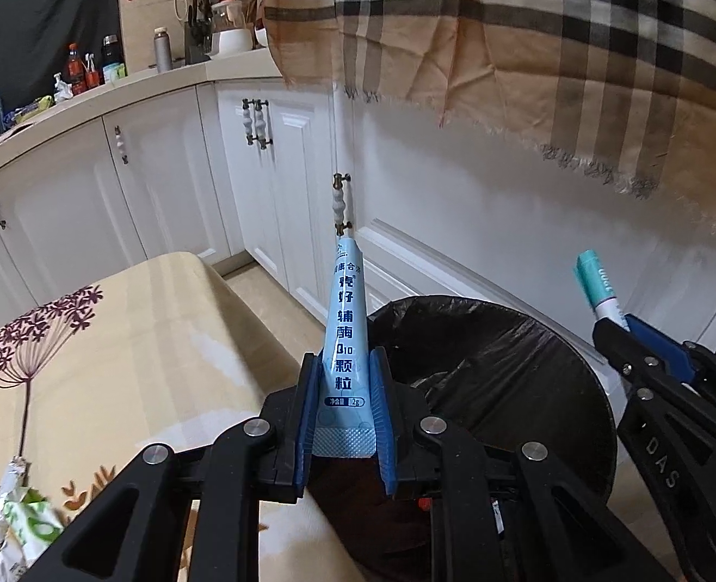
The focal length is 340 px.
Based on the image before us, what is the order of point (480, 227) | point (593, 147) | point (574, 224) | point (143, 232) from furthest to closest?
point (143, 232) > point (480, 227) > point (574, 224) > point (593, 147)

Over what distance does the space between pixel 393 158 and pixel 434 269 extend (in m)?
0.171

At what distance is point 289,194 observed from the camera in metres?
0.720

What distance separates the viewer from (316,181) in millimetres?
610

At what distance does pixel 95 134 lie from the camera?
617mm

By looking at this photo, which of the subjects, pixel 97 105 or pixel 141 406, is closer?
pixel 141 406

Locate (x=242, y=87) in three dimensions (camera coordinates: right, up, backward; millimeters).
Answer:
(-273, 489, -660)

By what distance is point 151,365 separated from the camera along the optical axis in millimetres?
177

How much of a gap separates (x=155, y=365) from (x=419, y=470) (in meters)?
0.178

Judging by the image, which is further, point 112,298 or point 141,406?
point 112,298

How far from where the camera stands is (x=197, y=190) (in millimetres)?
939

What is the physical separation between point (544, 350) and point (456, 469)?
279 mm

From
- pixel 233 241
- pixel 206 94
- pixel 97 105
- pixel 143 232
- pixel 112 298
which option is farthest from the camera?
pixel 233 241

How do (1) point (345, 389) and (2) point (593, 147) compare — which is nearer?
(1) point (345, 389)

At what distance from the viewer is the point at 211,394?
16.5 centimetres

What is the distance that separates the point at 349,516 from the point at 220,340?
160 millimetres

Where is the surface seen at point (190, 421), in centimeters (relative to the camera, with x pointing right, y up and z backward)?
(-8.8, -7.0, -15.2)

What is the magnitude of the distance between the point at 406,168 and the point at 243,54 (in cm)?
46.3

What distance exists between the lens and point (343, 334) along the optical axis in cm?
12.4

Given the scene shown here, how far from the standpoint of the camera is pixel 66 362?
171mm

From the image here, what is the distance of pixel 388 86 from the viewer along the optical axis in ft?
1.010

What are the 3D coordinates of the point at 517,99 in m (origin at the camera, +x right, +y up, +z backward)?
(0.135, 0.157, -0.222)

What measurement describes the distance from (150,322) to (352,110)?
40.9 centimetres
